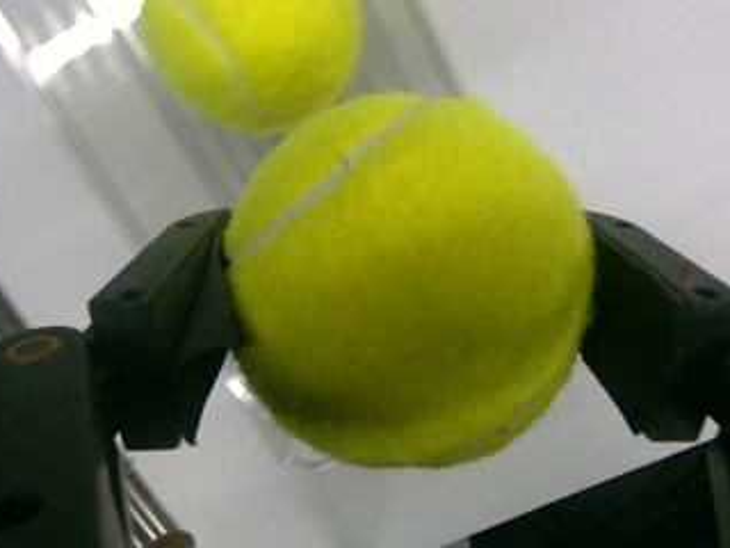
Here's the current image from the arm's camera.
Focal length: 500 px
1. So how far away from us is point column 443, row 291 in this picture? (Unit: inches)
Maybe 2.6 in.
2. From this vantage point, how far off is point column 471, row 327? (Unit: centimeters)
Point column 471, row 327 sits about 6.8 cm away.
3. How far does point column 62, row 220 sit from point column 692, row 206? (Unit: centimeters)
~26.8 cm
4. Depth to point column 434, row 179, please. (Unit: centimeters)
Depth: 6.3 cm.
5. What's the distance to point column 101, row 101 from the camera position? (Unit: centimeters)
Depth: 19.4 cm.
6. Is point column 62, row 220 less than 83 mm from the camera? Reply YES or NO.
NO.
